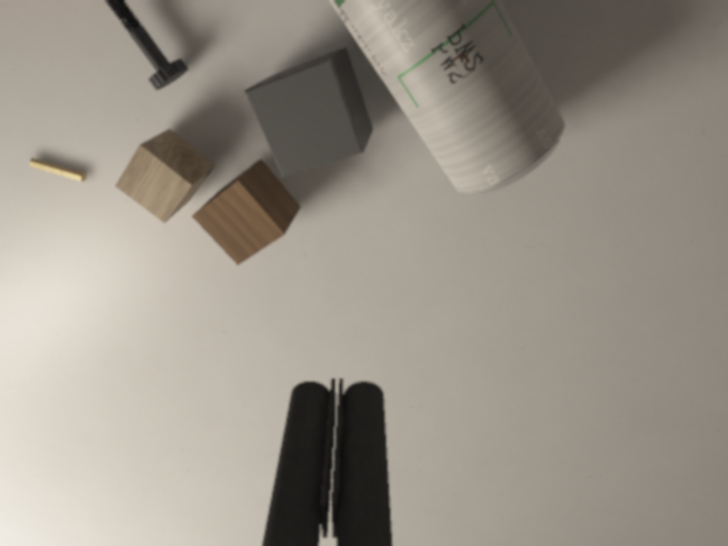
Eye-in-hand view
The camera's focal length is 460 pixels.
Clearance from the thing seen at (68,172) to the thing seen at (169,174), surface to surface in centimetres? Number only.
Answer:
3.8
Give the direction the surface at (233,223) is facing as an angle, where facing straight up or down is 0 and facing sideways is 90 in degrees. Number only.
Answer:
0
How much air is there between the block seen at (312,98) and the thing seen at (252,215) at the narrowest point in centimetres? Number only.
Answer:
2.2
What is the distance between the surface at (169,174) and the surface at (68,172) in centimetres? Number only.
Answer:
8.2
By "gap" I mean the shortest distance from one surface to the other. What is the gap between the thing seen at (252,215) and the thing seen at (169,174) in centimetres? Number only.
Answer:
0.9
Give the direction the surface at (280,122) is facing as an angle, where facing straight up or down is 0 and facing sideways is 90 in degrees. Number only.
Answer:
0
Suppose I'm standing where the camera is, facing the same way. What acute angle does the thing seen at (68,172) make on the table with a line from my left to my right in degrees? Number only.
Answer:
15
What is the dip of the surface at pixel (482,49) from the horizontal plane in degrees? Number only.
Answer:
28
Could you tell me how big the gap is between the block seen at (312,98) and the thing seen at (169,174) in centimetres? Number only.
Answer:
5.1
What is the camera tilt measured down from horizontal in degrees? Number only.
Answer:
57
